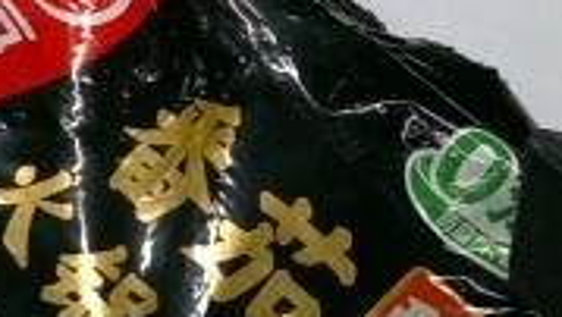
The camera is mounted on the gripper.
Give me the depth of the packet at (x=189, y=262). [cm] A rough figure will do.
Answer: Around 11 centimeters.
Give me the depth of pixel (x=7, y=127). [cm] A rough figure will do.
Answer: Around 12 centimeters.
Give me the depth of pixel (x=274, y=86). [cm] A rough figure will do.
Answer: Around 12 centimeters.
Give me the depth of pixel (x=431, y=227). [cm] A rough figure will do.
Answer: Around 12 centimeters.
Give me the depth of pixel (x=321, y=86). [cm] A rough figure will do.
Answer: Around 12 centimeters.
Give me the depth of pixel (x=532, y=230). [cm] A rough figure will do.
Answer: Around 9 centimeters.
